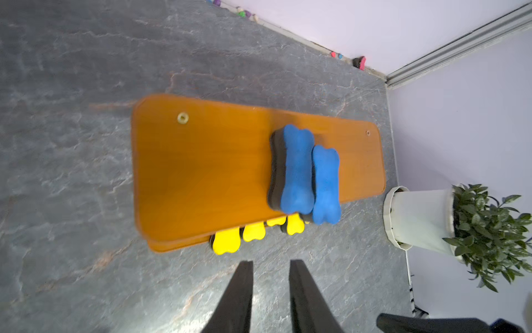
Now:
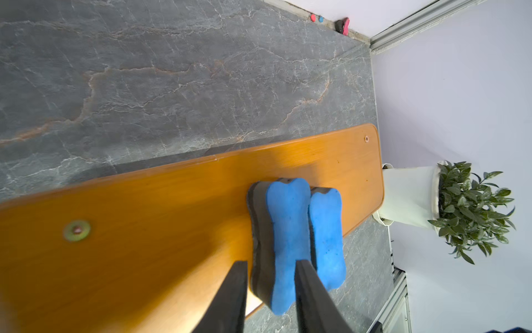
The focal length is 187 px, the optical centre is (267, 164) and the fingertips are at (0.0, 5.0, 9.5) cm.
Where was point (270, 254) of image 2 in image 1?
[282, 169]
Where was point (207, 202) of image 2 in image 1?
[246, 131]
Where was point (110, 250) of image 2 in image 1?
[195, 135]
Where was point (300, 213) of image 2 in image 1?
[306, 151]
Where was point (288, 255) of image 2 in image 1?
[294, 174]
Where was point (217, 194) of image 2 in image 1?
[252, 129]
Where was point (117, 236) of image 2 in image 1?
[199, 129]
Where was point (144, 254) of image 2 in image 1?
[210, 145]
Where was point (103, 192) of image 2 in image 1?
[196, 104]
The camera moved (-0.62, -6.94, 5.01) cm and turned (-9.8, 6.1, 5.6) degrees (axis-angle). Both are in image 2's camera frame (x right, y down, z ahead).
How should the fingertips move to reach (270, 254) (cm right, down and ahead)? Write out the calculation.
Match in image 1: (282, 169)
Lens distortion: small
Without the rotation = (282, 169) rotated by (9.8, -6.1, -5.6) degrees = (261, 136)
Parallax in y = 136 - 254 = -118 px
Pixels from centre = 136 - 164 = -28 px
Depth = (focal length × move down - pixels from centre × move ahead) / parallax = (187 × (-6.94) - (-28) × 5.01) / (-118) = (-1297.78 - (-140.28)) / (-118) = -1157.5 / (-118) = 9.8 cm
Right of the camera ≈ 0.1 cm
Down from the camera ≈ 4.4 cm
Offset = (right, down, depth) - fingertips = (0.1, 4.4, 9.8) - (0.0, 5.0, 9.5) = (0.1, -0.6, 0.3) cm
Is that point where the fingertips would close? maybe
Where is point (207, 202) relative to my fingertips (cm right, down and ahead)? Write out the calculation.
Match in image 1: (246, 131)
Lens distortion: small
Without the rotation = (246, 131) rotated by (9.8, -6.1, -5.6) degrees = (219, 99)
Parallax in y = 99 - 202 = -103 px
Pixels from centre = 99 - 164 = -65 px
Depth = (focal length × move down - pixels from centre × move ahead) / parallax = (187 × (-6.94) - (-65) × 5.01) / (-103) = (-1297.78 - (-325.65)) / (-103) = -972.13 / (-103) = 9.4 cm
Right of the camera = (x - centre x) × depth / focal length = (207 - 267) × 9.4 / 187 = -3.0 cm
Down from the camera = (y - centre y) × depth / focal length = (202 - 164) × 9.4 / 187 = 1.9 cm
Offset = (right, down, depth) - fingertips = (-3.0, 1.9, 9.4) - (0.0, 5.0, 9.5) = (-3.0, -3.1, -0.1) cm
Is that point where the fingertips would close? no
